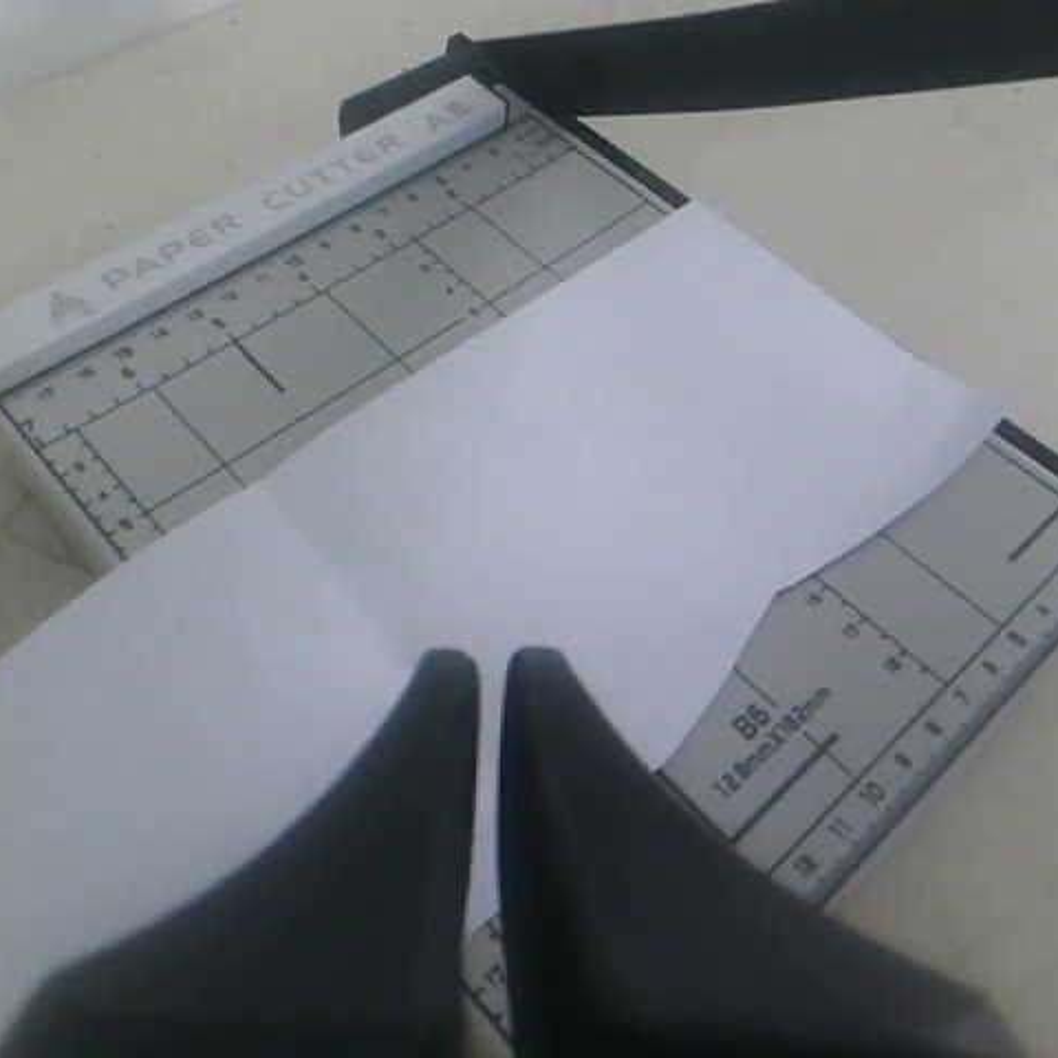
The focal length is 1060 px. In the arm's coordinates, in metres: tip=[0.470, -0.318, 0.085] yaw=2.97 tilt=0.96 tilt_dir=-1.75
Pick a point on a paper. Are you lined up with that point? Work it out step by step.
Paper: pixel (602, 483)
Where the gripper would land if lowered straight down: (472, 906)
Gap right in the picture ≈ 0.028 m
Gap up in the picture ≈ 0.091 m
Picture right, in the arm's axes = (cos(yaw), sin(yaw)) = (cos(2.97), sin(2.97)) = (-0.985, 0.171)
Picture up, in the arm's axes = (-sin(yaw), cos(yaw)) = (-0.171, -0.985)
Move = gap right · picture right + gap up · picture up = 0.028 · (-0.985, 0.171) + 0.091 · (-0.171, -0.985) = (-0.043, -0.085) m
New position = tip + move = (0.470, -0.318) + (-0.043, -0.085) = (0.427, -0.403) m
Length of the move = √((-0.043)² + (-0.085)²) = 0.095 m
Lined up (within 0.02 m)? 0.095 ≥ 0.02, so no
